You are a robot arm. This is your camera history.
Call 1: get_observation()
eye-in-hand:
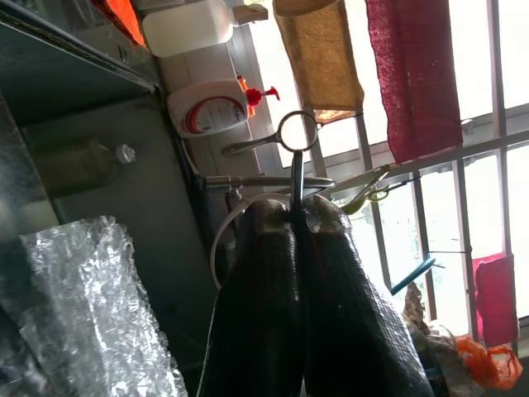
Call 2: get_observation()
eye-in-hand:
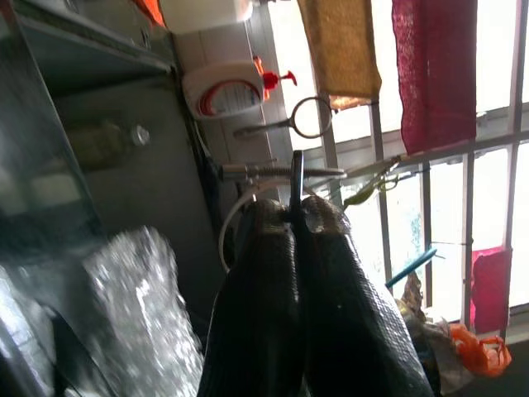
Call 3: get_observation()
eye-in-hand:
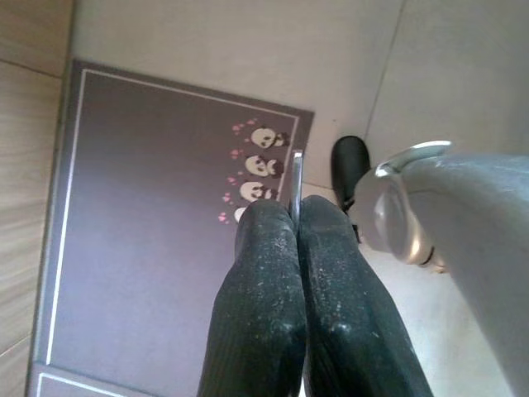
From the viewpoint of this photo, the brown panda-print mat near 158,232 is 0.68 meters away.
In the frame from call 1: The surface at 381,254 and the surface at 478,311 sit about 0.30 meters from each other.
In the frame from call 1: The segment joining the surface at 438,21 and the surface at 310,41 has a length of 0.26 meters.
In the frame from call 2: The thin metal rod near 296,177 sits 0.10 meters from the camera.
